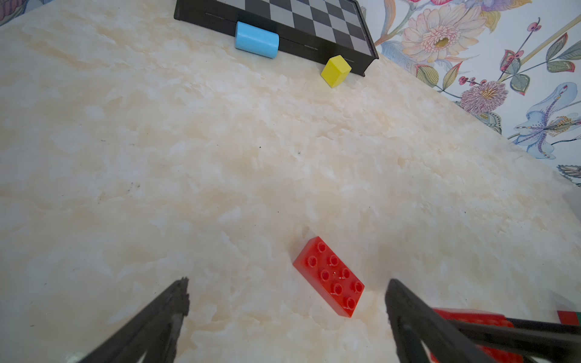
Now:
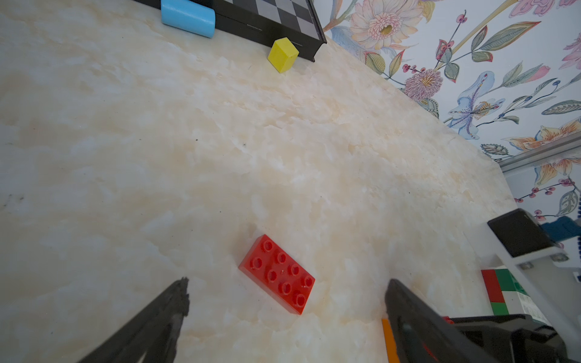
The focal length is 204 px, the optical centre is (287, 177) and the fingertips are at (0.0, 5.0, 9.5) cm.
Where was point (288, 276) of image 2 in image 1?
[340, 279]
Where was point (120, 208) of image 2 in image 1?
[202, 200]
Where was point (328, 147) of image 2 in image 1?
[377, 160]
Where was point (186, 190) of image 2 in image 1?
[251, 190]
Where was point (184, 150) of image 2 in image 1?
[250, 155]
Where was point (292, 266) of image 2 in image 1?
[343, 269]
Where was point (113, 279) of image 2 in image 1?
[196, 258]
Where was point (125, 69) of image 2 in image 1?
[207, 87]
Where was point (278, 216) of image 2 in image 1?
[328, 221]
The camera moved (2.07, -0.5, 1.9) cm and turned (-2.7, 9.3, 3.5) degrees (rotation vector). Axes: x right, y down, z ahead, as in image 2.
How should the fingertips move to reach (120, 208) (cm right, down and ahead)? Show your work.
In image 1: (202, 200)
Lens distortion: small
With the camera's turn undone = (202, 200) rotated by (2.7, -9.3, -3.5) degrees = (162, 198)
Disparity in x = 162 − 120 = 42 px
Pixels from centre = 162 − 287 = -125 px
Depth = (focal length × move right − pixels from centre × move ahead) ÷ disparity = (204 × 2.07 − (-125) × 1.9) ÷ 42 = (422.28 − (-237.5)) ÷ 42 = 659.78 ÷ 42 = 15.7 cm
Right of the camera = (x − centre x) × depth ÷ focal length = (120 − 287) × 15.7 ÷ 204 = -12.9 cm
Down from the camera = (y − centre y) × depth ÷ focal length = (208 − 177) × 15.7 ÷ 204 = 2.4 cm
Offset = (right, down, depth) − fingertips = (-12.9, 2.4, 15.7) − (0.0, 5.0, 9.5) = (-12.9, -2.6, 6.2) cm
Between the fingers? no
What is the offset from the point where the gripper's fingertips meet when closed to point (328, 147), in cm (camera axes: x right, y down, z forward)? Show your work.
In image 1: (377, 160)
Lens distortion: small
With the camera's turn undone = (377, 160) rotated by (2.7, -9.3, -3.5) degrees = (339, 147)
Disparity in x = 339 − 328 = 11 px
Pixels from centre = 339 − 287 = 52 px
Depth = (focal length × move right − pixels from centre × move ahead) ÷ disparity = (204 × 2.07 − 52 × 1.9) ÷ 11 = (422.28 − 98.8) ÷ 11 = 323.48 ÷ 11 = 29.4 cm
Right of the camera ≈ 5.8 cm
Down from the camera ≈ -4.0 cm
Offset = (right, down, depth) − fingertips = (5.8, -4.0, 29.4) − (0.0, 5.0, 9.5) = (5.8, -9.0, 19.9) cm
Between the fingers? no
